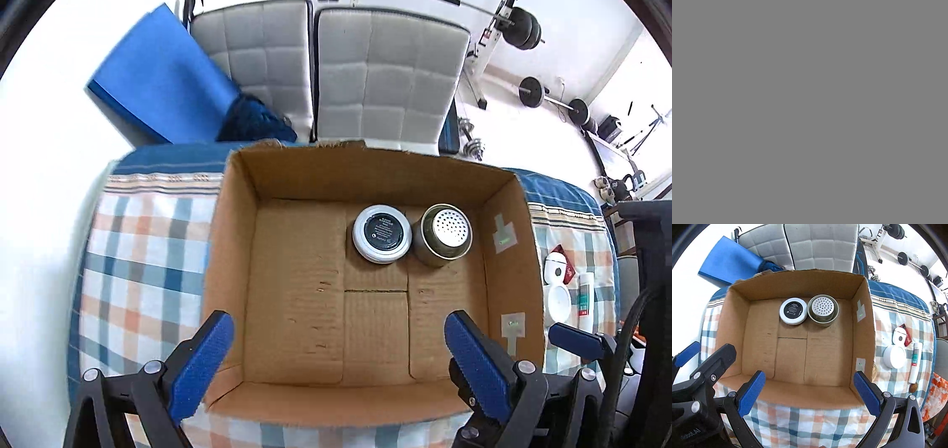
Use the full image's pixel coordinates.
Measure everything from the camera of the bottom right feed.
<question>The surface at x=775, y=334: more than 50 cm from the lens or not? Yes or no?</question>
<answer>No.</answer>
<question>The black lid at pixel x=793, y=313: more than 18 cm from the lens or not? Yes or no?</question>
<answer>Yes.</answer>
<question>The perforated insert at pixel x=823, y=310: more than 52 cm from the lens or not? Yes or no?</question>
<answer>No.</answer>
